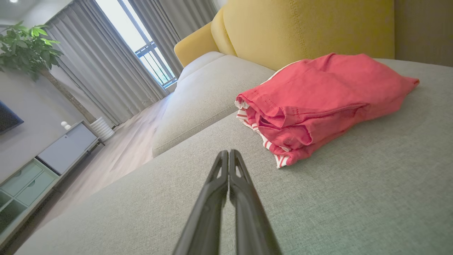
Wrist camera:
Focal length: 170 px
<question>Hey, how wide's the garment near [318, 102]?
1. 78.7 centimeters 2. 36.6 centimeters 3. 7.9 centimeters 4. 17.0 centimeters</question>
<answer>4.</answer>
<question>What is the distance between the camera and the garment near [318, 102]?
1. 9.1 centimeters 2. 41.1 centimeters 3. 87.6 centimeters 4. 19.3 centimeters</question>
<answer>4.</answer>
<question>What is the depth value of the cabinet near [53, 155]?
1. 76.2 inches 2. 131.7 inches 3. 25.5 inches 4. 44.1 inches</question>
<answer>1.</answer>
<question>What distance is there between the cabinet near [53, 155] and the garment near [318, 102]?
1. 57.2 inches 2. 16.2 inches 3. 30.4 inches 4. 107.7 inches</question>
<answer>4.</answer>
